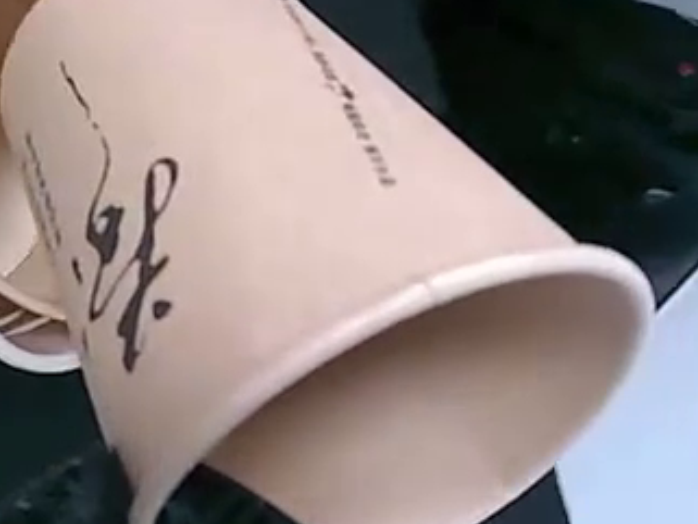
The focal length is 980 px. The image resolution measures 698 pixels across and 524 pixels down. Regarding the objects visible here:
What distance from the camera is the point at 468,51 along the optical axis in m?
1.39

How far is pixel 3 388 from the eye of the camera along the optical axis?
32.9cm

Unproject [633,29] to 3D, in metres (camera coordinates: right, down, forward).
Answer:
(0.354, -0.289, 1.316)

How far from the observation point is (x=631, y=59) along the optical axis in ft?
4.14

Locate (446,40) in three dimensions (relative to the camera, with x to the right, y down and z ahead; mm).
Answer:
(133, -305, 1422)

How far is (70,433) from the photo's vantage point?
13.67 inches

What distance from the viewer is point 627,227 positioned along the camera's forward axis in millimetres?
1263

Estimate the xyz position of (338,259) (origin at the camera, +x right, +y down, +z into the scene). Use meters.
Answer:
(-0.001, 0.000, 0.117)

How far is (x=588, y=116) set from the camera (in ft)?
4.07

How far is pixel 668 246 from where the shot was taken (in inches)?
48.76

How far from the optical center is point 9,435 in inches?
13.01

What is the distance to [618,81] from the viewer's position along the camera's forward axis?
1.23 m
